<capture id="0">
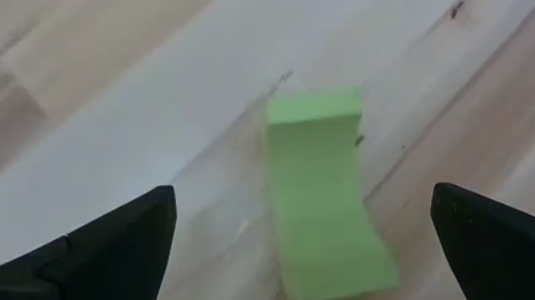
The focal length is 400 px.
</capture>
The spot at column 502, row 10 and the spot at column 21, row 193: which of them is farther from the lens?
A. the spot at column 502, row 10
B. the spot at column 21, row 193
A. the spot at column 502, row 10
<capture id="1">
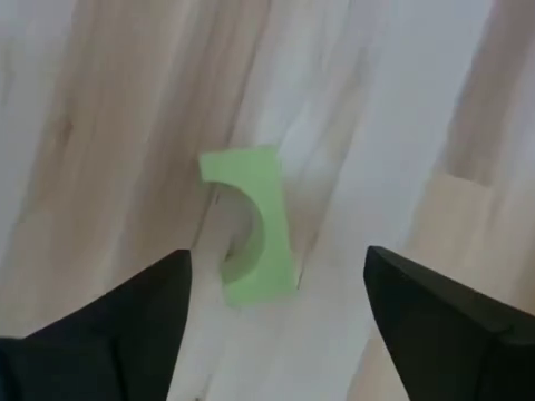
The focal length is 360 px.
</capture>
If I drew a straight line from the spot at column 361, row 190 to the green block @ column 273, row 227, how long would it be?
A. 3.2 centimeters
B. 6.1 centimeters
B. 6.1 centimeters
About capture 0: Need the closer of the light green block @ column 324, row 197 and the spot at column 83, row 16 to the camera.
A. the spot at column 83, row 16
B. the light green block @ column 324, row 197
B. the light green block @ column 324, row 197
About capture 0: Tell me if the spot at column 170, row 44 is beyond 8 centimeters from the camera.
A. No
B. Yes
B. Yes
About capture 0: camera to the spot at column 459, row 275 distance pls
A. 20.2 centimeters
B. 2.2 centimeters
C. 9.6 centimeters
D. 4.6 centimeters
C. 9.6 centimeters
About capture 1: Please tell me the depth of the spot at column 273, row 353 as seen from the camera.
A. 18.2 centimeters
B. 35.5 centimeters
A. 18.2 centimeters
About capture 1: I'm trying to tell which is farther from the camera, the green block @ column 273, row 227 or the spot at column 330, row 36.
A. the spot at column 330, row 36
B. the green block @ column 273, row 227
A. the spot at column 330, row 36
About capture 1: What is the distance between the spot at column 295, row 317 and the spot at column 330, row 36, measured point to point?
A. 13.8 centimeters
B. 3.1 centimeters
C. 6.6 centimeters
A. 13.8 centimeters
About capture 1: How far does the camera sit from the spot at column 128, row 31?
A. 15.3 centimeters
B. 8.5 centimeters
A. 15.3 centimeters
